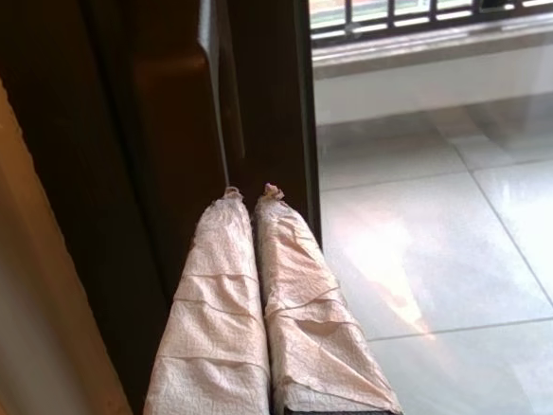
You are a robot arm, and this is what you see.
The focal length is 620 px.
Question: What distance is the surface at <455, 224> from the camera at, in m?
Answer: approx. 1.71 m

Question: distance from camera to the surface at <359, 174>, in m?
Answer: approx. 1.88 m

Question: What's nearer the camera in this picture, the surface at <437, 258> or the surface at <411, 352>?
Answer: the surface at <411, 352>

